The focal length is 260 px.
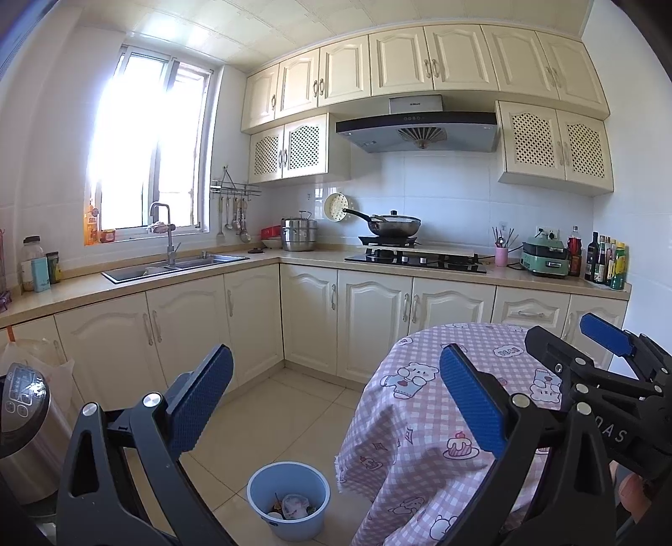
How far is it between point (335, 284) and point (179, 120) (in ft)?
5.437

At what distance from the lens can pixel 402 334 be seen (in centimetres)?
126.6

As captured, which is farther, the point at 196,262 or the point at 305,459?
the point at 196,262

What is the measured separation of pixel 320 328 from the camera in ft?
4.935

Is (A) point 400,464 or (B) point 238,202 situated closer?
(A) point 400,464

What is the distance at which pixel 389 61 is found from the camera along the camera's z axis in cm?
114.5

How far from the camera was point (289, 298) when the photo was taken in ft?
5.189

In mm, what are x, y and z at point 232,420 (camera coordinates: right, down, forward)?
(-540, 773, 1128)

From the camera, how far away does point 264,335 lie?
150.7 cm

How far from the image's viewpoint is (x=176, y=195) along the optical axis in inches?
61.70

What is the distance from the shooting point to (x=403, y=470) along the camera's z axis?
1.034 ft

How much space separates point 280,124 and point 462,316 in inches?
69.78

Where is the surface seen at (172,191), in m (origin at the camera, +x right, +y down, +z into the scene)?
(-1.170, -0.585, 1.533)

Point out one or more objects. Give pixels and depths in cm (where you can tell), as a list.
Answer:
- floor [293, 403]: 133.6 cm
- table [424, 424]: 32.4 cm
- steel can [23, 428]
- blue bin [288, 500]

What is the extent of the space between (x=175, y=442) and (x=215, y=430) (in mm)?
1330

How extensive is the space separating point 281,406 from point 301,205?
1.528 meters

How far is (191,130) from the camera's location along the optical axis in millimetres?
1541

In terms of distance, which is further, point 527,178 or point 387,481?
point 527,178
